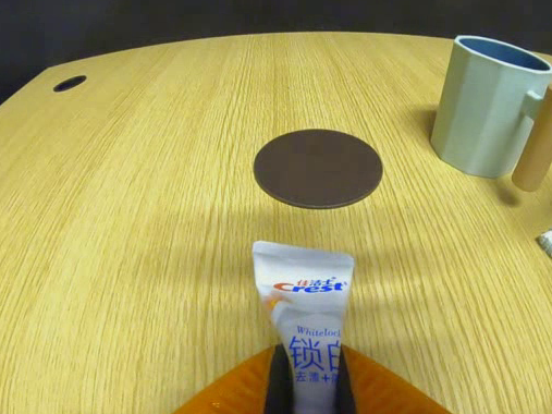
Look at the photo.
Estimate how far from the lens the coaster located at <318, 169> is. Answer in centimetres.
23.2 centimetres
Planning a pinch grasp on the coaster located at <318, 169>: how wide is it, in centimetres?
8.8 centimetres
